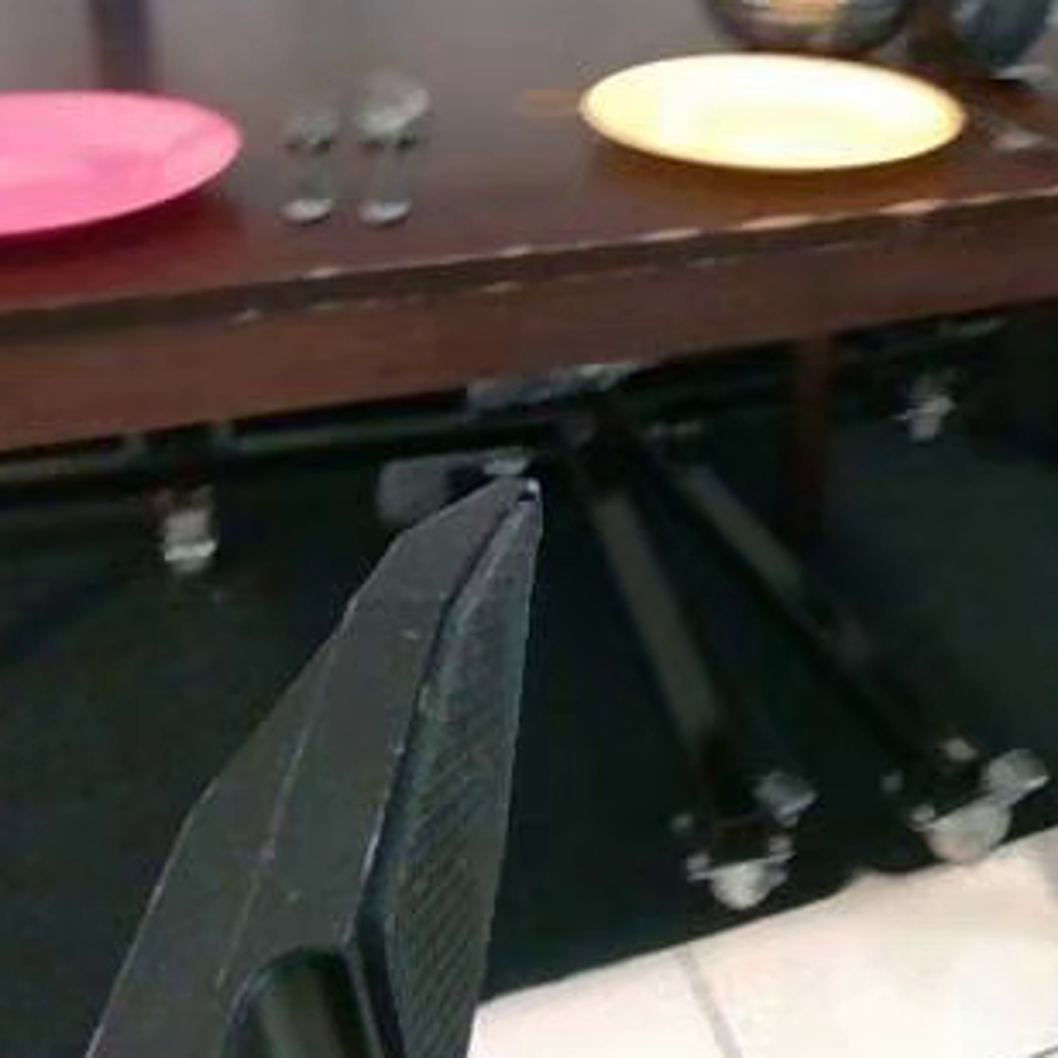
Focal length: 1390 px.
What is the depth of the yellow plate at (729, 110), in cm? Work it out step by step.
Actual size ≈ 19.7 cm
Endpoints: (582, 102), (962, 123)
Size in the image = √((962 - 582)² + (123 - 102)²) = 381 px
Depth = focal length × actual size / size in the image = 1390 × 19.7 / 381 = 71.9 cm
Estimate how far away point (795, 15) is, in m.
0.849
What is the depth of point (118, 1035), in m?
0.060
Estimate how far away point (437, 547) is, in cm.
9.3
